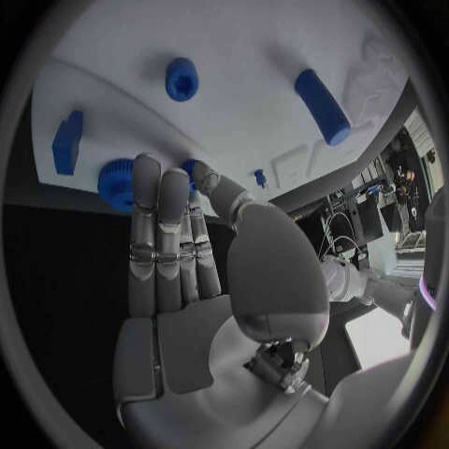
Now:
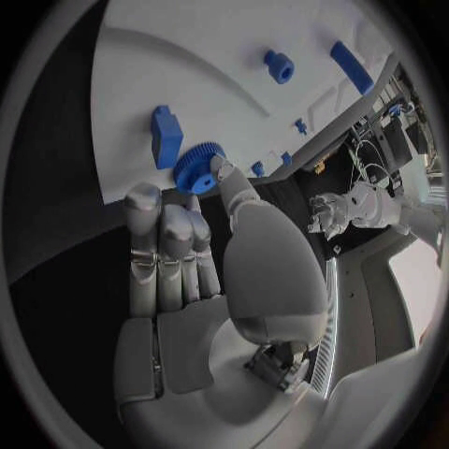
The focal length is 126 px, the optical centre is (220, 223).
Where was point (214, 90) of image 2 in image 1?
[130, 105]
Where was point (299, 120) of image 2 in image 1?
[260, 170]
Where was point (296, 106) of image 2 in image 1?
[254, 152]
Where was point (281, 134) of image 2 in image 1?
[235, 179]
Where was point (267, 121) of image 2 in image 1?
[211, 158]
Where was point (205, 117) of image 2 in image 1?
[124, 133]
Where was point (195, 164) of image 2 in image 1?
[113, 180]
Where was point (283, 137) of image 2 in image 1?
[239, 184]
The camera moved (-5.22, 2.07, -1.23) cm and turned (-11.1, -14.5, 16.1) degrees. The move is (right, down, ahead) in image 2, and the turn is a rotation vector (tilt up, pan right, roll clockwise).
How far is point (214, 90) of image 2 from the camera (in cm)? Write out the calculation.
In image 1: (130, 105)
Lens distortion: too large to triangulate
Depth ≈ 6.7 cm
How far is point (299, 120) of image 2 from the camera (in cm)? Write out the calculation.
In image 1: (260, 170)
Lens distortion: too large to triangulate
Depth ≈ 14.4 cm
